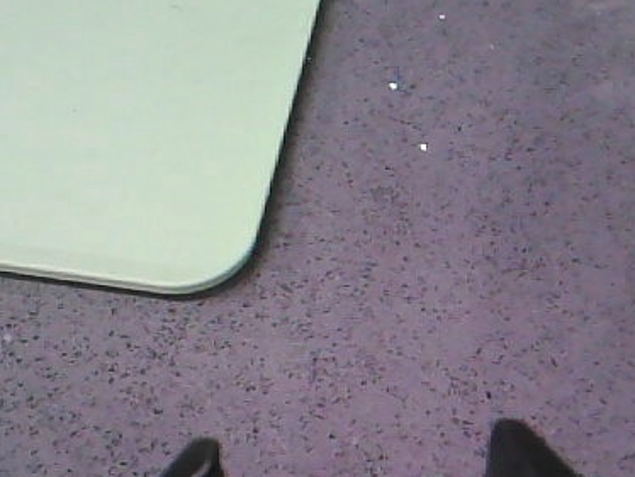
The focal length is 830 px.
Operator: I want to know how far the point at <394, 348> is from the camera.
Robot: 35.1cm
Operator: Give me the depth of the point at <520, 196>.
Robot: 40.7cm
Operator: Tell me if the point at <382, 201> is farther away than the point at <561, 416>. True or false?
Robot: true
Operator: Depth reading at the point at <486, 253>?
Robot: 38.4cm
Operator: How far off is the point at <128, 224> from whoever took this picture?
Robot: 38.8cm
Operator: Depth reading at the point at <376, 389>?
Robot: 33.8cm
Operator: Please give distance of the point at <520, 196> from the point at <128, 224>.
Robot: 18.8cm
